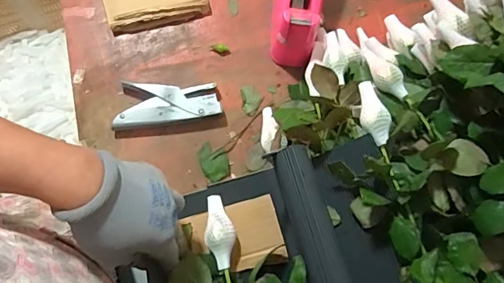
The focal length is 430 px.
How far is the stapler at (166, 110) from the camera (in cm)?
61.9
